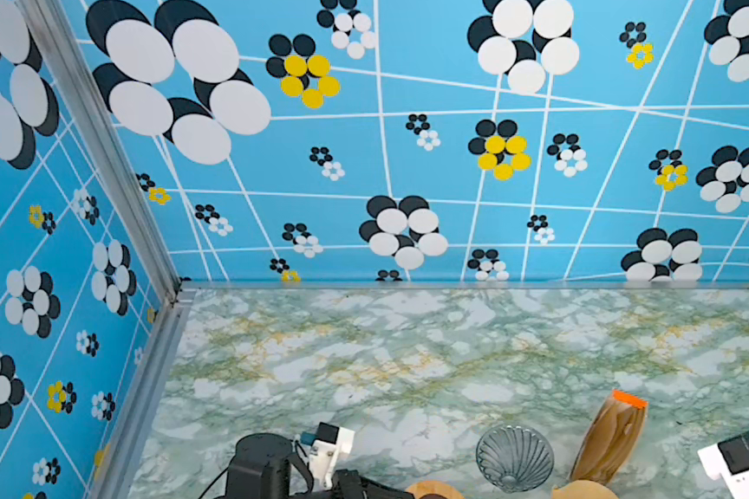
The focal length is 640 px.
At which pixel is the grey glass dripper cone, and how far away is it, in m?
(511, 457), 0.952 m
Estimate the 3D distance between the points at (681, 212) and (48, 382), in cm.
105.1
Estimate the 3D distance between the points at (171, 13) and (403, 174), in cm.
41.0
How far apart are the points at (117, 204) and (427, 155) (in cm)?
53.0
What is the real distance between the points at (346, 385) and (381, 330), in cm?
13.7
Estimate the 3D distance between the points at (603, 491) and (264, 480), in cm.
40.5
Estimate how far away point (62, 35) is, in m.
0.890
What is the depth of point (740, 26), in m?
0.895
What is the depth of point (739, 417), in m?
1.040
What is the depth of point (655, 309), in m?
1.196
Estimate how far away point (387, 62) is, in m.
0.940
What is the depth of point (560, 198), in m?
1.121
